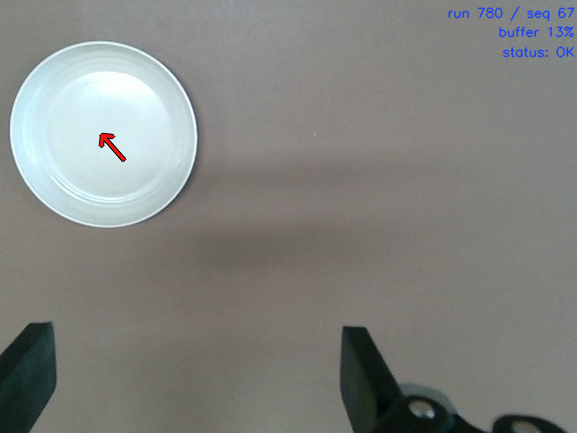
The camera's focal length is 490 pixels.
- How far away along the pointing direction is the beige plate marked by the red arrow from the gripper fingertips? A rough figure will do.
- Approximately 0.38 m.
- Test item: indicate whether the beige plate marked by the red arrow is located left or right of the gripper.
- Left.
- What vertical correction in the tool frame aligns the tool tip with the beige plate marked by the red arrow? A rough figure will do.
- Up by 0.04 m.
